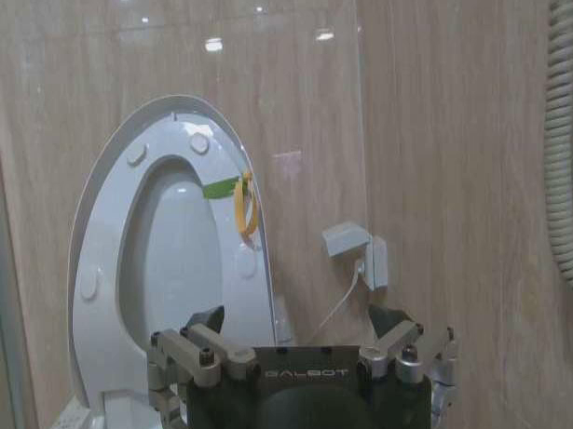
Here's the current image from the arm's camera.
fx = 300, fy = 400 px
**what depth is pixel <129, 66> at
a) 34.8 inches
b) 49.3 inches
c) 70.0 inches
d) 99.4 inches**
a)

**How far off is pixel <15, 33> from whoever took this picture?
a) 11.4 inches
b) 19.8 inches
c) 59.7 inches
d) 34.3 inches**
d)

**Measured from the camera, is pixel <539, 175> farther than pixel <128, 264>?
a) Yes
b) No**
b)

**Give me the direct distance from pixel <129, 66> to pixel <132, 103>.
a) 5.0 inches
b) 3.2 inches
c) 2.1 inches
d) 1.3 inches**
b)

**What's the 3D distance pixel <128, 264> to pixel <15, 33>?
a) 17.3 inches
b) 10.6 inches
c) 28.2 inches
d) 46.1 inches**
c)

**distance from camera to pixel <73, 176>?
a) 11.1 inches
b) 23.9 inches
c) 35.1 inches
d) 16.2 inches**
c)

